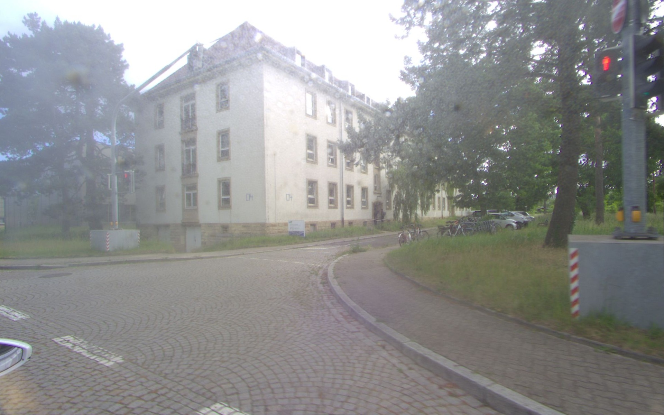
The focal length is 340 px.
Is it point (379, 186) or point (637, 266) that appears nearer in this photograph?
point (637, 266)

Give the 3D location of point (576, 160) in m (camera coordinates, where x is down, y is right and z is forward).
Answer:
(-1.67, 7.90, 11.00)

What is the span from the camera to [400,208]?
123 ft

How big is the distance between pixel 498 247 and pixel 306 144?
18133 millimetres

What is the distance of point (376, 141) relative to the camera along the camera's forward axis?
1091 cm

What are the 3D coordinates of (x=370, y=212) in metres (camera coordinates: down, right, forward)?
(-0.15, 4.00, 35.58)

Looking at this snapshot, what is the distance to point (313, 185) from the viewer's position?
28.0 m

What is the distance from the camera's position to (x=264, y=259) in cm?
1208

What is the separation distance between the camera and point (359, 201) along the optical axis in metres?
33.7

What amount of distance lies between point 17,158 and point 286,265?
28937 mm

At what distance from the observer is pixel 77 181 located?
23.9 metres

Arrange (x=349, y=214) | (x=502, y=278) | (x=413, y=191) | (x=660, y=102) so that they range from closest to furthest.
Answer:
1. (x=660, y=102)
2. (x=502, y=278)
3. (x=349, y=214)
4. (x=413, y=191)

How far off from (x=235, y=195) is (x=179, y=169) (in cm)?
718

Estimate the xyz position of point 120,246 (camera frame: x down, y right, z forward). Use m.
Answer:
(1.39, -9.33, 14.94)

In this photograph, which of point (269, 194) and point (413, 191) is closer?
point (269, 194)

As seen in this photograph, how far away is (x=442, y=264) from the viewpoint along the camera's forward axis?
8503 millimetres

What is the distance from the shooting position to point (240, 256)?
1322 cm

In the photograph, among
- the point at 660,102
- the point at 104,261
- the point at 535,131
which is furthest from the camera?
the point at 535,131

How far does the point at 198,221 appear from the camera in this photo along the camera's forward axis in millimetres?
26896

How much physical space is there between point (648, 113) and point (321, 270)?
7.67 metres

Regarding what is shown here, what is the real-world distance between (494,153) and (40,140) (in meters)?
31.0

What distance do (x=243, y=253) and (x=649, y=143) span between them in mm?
13891

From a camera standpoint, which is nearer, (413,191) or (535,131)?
(535,131)
